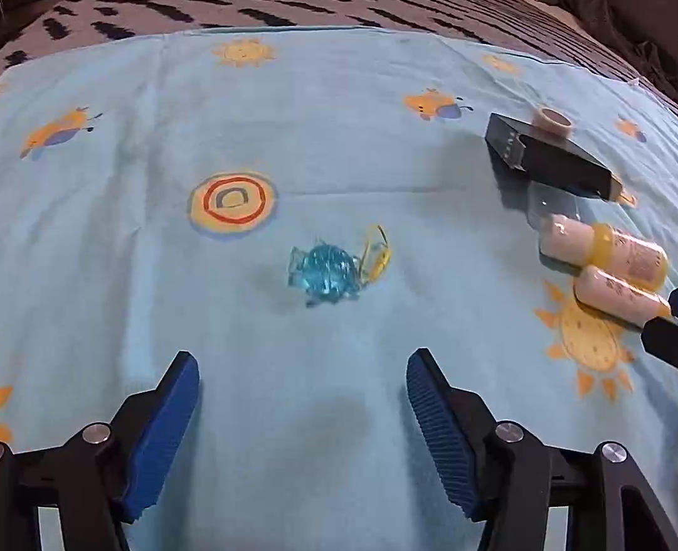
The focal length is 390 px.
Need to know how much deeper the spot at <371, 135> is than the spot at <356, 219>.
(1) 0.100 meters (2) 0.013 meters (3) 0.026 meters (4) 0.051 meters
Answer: 4
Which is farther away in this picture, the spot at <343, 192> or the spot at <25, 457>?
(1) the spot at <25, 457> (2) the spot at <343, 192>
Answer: 2
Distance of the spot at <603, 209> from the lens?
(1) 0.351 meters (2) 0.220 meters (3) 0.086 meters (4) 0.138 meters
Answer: 2
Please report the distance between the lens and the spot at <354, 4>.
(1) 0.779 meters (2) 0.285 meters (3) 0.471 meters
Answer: 3
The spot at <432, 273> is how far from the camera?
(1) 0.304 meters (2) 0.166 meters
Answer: 2
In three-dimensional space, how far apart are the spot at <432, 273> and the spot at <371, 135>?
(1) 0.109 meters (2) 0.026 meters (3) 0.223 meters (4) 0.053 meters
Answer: 1
